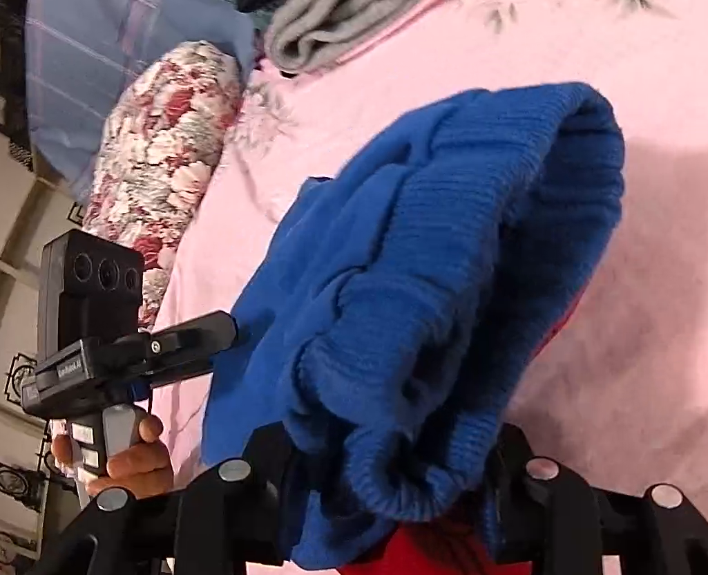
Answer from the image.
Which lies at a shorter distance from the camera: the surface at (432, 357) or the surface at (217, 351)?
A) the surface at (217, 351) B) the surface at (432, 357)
B) the surface at (432, 357)
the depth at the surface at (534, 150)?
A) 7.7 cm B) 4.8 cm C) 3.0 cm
A) 7.7 cm
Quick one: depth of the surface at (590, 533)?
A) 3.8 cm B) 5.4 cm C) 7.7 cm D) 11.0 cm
B) 5.4 cm
